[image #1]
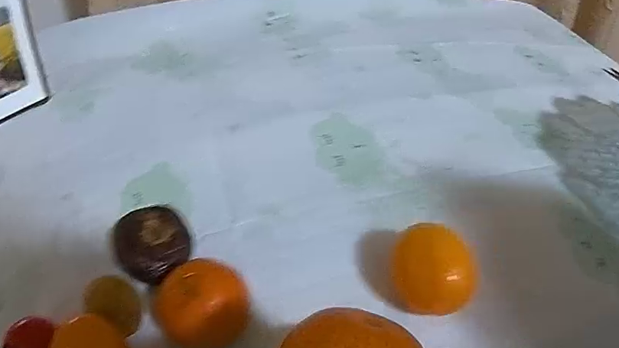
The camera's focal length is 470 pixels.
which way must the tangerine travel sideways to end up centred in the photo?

left

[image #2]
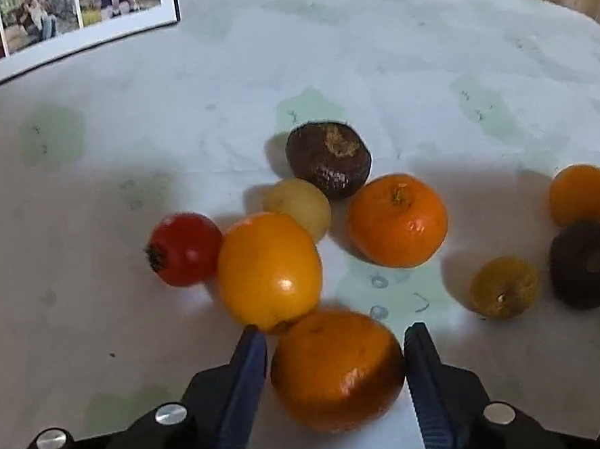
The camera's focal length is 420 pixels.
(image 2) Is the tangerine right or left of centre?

right

